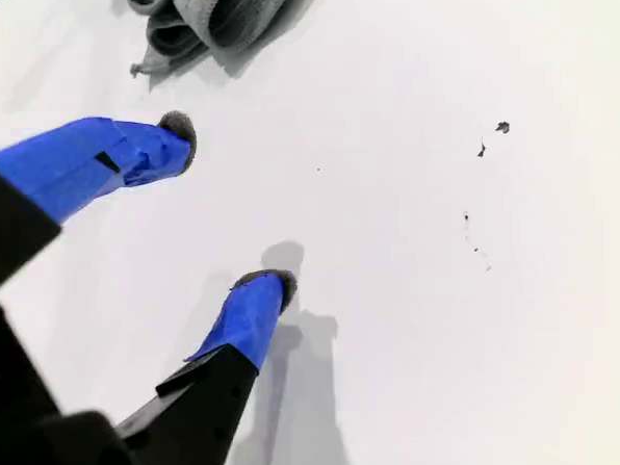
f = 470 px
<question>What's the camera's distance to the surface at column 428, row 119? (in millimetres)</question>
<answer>148 millimetres</answer>
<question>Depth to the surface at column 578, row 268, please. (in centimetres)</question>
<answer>11.3 centimetres</answer>
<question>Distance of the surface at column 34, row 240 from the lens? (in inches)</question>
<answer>2.8 inches</answer>
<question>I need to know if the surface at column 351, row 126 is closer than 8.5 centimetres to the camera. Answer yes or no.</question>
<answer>No</answer>
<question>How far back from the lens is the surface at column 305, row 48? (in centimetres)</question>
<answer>19.0 centimetres</answer>
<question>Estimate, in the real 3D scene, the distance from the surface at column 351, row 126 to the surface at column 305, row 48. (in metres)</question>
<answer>0.048 metres</answer>
